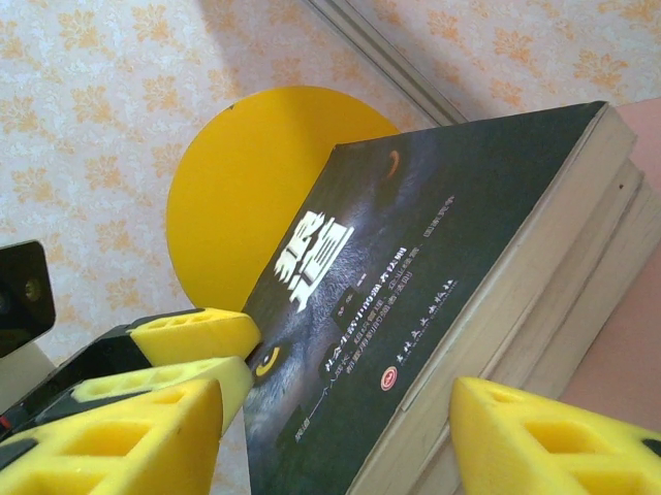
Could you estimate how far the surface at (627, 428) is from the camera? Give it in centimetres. 6.7 cm, roughly.
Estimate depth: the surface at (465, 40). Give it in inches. Roughly 19.5 in.
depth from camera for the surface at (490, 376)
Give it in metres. Maybe 0.102 m.
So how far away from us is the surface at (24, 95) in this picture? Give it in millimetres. 546 mm from the camera.
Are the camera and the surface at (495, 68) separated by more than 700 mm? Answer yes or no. No
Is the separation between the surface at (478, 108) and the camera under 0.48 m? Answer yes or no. No
